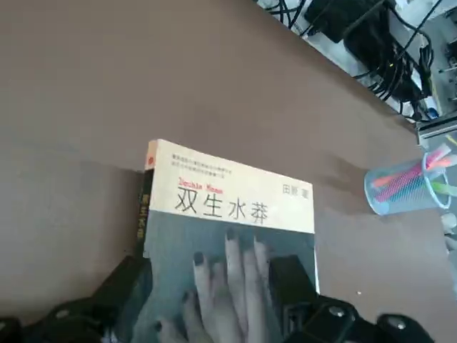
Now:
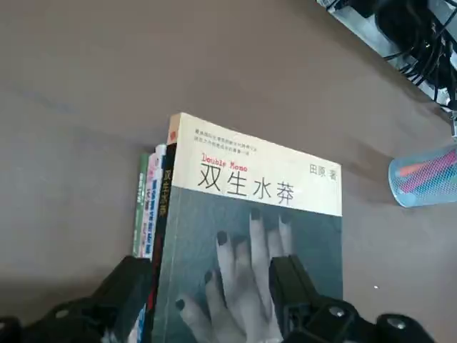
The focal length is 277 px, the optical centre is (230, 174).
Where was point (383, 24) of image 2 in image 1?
[351, 47]
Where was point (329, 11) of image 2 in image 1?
[302, 38]
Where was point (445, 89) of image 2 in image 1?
[408, 102]
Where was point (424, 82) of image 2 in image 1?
[390, 97]
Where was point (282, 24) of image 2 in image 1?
[262, 53]
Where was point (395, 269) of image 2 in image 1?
[376, 273]
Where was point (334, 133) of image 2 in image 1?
[314, 152]
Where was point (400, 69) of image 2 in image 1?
[368, 87]
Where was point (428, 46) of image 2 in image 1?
[391, 65]
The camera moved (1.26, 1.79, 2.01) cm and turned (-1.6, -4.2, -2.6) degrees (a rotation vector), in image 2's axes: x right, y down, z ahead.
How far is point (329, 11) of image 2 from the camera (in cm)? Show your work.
Same point in image 1: (302, 38)
Lens distortion: small
Corrected for the turn = (302, 38) rotated by (1.6, 4.2, 2.6) degrees = (332, 29)
Disparity in y = 29 − 11 = 18 px
Pixels from centre = 29 − 174 = -145 px
Depth = (focal length × move down − pixels from centre × move ahead) ÷ disparity = (277 × 1.79 − (-145) × 2.01) ÷ 18 = (495.83 − (-291.45)) ÷ 18 = 787.28 ÷ 18 = 43.7 cm
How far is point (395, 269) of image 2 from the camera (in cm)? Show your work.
Same point in image 1: (376, 273)
Lens distortion: small
Corrected for the turn = (376, 273) rotated by (1.6, 4.2, 2.6) degrees = (397, 275)
Disparity in y = 275 − 269 = 6 px, too small to triangulate
Depth ≈ 39.7 cm
